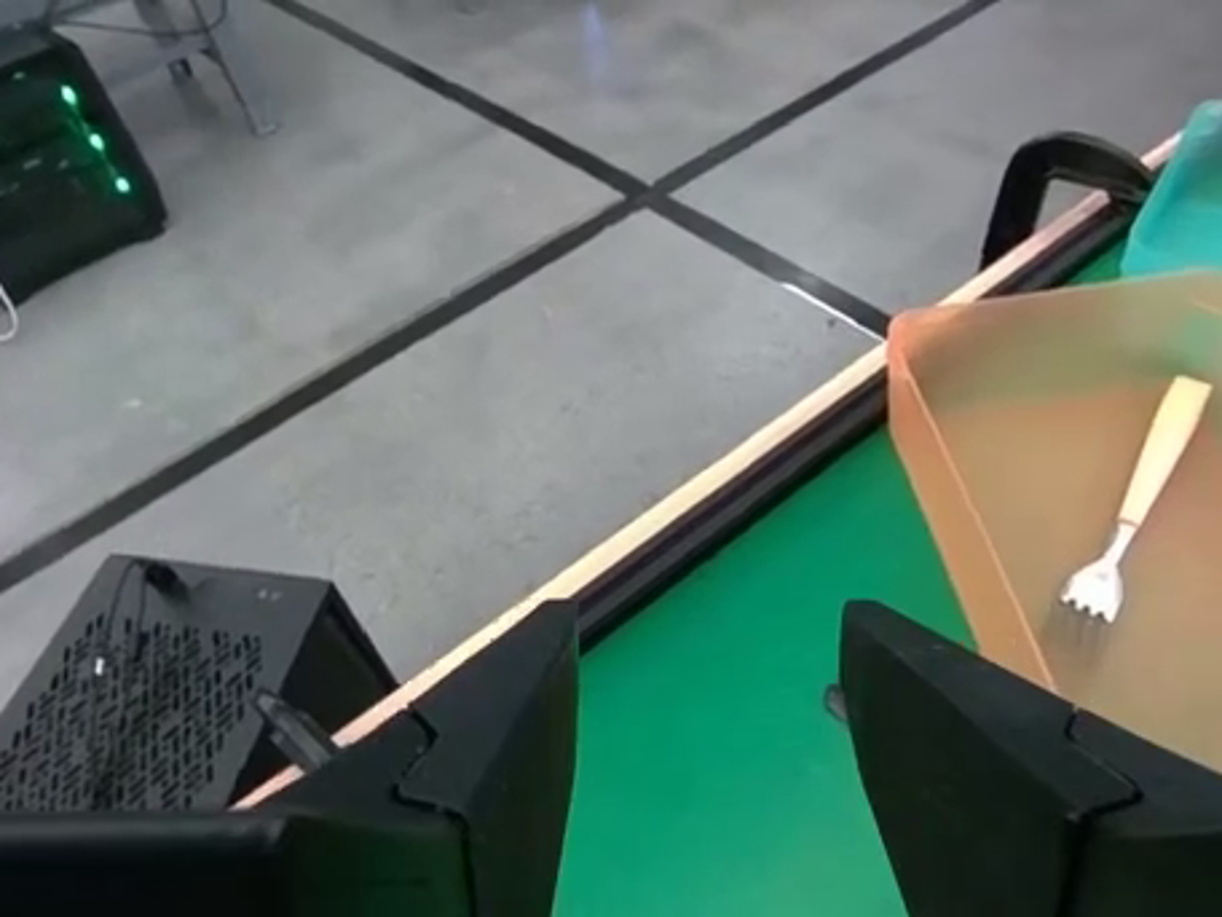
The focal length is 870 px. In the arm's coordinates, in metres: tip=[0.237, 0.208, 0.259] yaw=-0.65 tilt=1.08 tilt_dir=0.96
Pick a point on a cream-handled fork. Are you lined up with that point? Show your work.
Cream-handled fork: at (1094, 585)
Going straight down, the gripper lands: below the image
Gap right in the image ≈ 0.185 m
Gap up in the image ≈ 0.177 m
Image right, in the arm's axes = (cos(yaw), sin(yaw)) = (cos(-0.65), sin(-0.65)) = (0.796, -0.605)
Image up, in the arm's axes = (-sin(yaw), cos(yaw)) = (0.605, 0.796)
Move = gap right * image right + gap up * image up = 0.185 * (0.796, -0.605) + 0.177 * (0.605, 0.796) = (0.254, 0.029) m
Goal = tip + move = (0.237, 0.208) + (0.254, 0.029) = (0.491, 0.237) m
Distance to move = sqrt(0.254^2 + 0.029^2) = 0.256 m
Lined up (within 0.02 m)? 0.256 >= 0.02, so no
